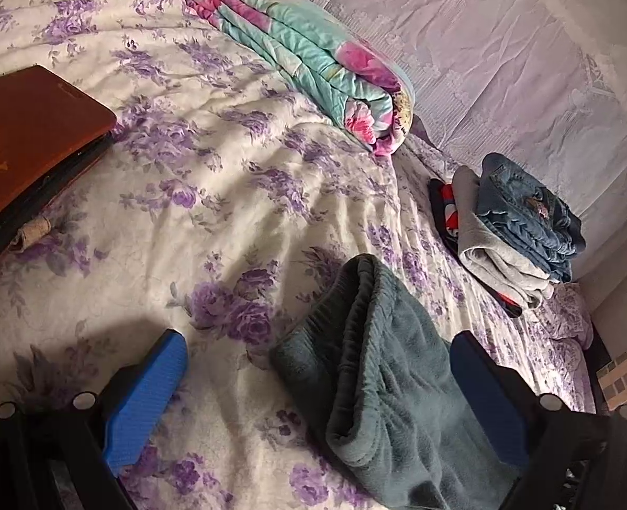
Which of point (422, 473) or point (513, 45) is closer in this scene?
point (422, 473)

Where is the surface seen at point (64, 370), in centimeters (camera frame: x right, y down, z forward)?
(-7.2, 3.4, 6.8)

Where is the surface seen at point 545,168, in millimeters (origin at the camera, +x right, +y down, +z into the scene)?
(644, -234, 701)

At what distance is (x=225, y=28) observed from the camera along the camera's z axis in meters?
0.38

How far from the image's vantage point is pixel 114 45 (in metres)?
0.17

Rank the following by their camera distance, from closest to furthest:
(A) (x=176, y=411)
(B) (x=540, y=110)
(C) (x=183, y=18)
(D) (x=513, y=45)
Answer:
(A) (x=176, y=411)
(C) (x=183, y=18)
(D) (x=513, y=45)
(B) (x=540, y=110)

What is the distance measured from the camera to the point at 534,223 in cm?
41.5

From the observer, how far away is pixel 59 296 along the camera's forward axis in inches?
3.11

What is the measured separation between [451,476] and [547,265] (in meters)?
0.46

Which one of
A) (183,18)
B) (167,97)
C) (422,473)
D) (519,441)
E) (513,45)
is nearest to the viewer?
(519,441)

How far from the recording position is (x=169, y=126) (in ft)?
0.57

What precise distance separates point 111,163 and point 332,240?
14.0 cm

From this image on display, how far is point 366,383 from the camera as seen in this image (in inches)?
4.53

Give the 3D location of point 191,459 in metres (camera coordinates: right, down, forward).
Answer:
(-0.037, 0.062, 0.078)

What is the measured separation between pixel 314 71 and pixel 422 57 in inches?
18.01

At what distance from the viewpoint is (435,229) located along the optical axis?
1.595 feet

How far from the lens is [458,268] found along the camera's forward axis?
0.45 m

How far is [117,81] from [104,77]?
10 mm

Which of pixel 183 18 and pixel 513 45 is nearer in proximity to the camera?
pixel 183 18

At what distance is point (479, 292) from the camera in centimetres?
45.1

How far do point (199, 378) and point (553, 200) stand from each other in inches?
24.66

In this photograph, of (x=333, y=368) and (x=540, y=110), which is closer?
(x=333, y=368)
